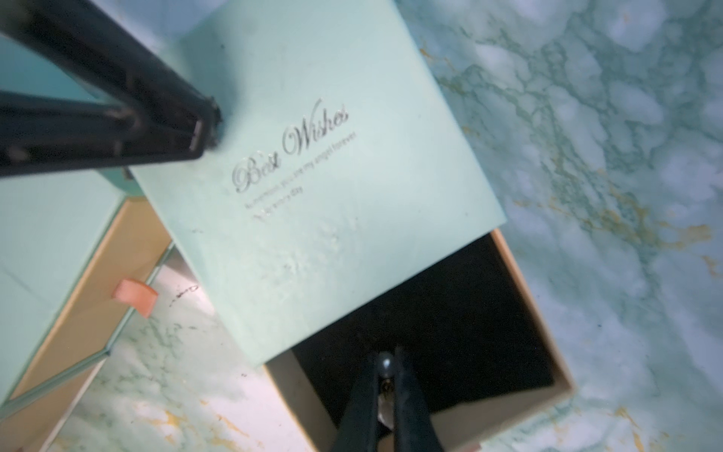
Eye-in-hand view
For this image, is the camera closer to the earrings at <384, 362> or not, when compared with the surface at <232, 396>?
yes

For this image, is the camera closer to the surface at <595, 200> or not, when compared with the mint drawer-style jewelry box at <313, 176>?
no

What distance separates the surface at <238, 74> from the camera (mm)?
74 millimetres or so.

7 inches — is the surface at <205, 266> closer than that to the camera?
yes

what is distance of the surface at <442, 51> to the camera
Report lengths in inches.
Roughly 4.1 inches.

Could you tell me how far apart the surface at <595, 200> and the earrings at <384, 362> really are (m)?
Estimated: 0.106 metres.

